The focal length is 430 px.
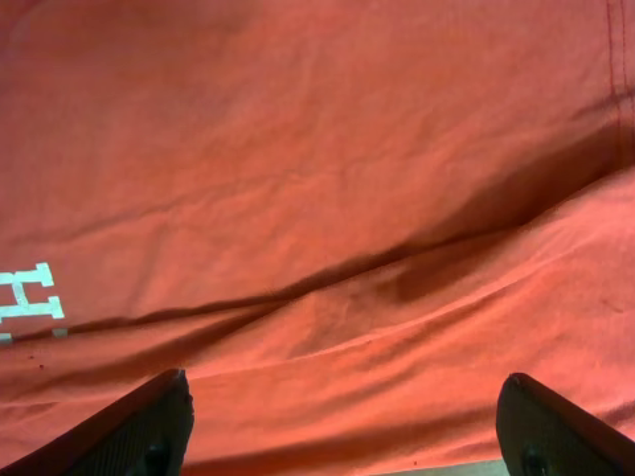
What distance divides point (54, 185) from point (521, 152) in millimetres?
270

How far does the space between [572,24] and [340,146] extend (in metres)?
0.133

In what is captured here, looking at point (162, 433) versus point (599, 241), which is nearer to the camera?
point (162, 433)

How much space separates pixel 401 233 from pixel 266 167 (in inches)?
3.36

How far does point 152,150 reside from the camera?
252 mm

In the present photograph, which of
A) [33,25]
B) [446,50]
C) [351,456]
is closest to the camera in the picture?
[446,50]

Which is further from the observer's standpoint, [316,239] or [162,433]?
[316,239]

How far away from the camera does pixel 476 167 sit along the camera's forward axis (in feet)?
0.752

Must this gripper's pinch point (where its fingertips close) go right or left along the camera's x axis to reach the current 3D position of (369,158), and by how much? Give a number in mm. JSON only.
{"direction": "right", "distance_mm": 23}

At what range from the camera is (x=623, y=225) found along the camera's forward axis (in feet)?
0.738

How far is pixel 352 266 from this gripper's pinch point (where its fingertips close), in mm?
158

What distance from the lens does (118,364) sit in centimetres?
28.7

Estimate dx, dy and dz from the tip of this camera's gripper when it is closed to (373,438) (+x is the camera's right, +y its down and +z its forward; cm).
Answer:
(3.1, 9.5, 18.1)

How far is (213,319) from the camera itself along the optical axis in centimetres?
27.0

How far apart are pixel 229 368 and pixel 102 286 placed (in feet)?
0.310

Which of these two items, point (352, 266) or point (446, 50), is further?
point (352, 266)

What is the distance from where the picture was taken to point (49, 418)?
304 millimetres

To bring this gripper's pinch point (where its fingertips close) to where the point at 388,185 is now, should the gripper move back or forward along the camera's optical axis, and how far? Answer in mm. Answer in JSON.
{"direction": "forward", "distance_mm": 143}

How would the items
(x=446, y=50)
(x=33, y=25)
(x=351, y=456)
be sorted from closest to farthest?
(x=446, y=50)
(x=33, y=25)
(x=351, y=456)

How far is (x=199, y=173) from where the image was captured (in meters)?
0.251

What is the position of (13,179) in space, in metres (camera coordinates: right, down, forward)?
(-0.182, -0.036, 0.268)

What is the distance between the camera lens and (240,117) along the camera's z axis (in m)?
0.241

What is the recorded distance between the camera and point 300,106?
0.772 feet

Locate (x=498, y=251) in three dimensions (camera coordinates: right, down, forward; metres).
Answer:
(0.103, 0.008, 0.237)

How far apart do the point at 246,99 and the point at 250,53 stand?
0.024 meters

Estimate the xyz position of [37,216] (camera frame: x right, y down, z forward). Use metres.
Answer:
(-0.170, -0.013, 0.271)

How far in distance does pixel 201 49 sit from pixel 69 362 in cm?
21.7
